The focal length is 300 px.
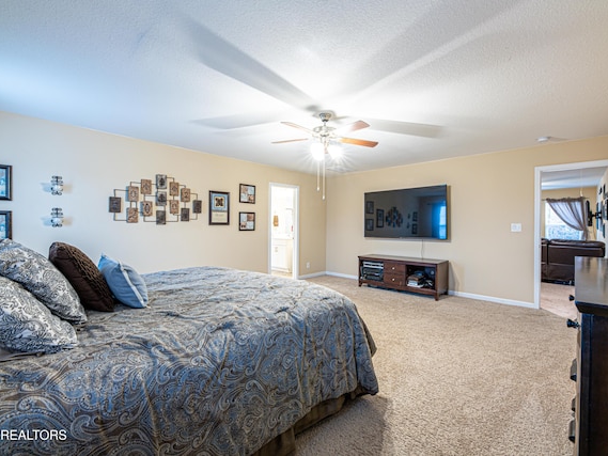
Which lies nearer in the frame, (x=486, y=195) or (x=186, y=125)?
(x=186, y=125)

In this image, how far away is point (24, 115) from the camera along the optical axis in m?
3.28

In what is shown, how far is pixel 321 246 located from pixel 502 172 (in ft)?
12.1

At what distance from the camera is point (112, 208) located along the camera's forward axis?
154 inches

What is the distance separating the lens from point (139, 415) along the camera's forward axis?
105 cm

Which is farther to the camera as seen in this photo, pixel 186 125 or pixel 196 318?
pixel 186 125

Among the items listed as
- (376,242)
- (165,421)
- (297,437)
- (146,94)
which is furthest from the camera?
(376,242)

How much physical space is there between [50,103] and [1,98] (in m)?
0.39

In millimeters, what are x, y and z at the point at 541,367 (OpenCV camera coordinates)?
(1971, 1161, 2457)

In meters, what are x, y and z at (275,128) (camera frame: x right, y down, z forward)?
(-0.33, -1.16, 3.56)

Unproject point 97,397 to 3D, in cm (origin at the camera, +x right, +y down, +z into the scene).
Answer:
(-66, 55, 100)

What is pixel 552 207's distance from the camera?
888cm

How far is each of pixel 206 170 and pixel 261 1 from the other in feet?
11.5

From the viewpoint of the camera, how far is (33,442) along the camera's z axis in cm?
86

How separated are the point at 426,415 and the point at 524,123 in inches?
123

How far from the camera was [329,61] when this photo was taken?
210 cm

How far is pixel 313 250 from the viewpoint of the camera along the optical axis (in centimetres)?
661

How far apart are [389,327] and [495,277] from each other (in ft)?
7.46

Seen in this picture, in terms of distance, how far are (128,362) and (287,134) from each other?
315cm

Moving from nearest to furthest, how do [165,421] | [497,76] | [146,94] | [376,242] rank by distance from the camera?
[165,421], [497,76], [146,94], [376,242]

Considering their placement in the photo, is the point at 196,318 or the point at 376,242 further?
the point at 376,242

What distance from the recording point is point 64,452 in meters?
0.89

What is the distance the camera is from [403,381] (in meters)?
2.28
